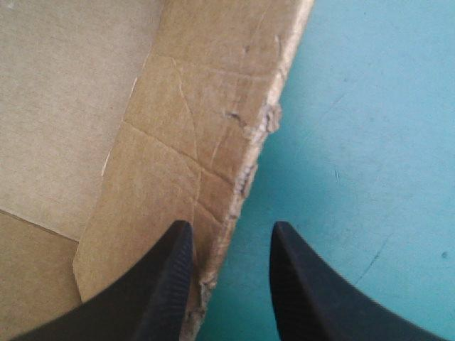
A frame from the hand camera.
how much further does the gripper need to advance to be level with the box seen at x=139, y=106 Roughly 95mm.
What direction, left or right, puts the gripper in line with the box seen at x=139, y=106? Left.
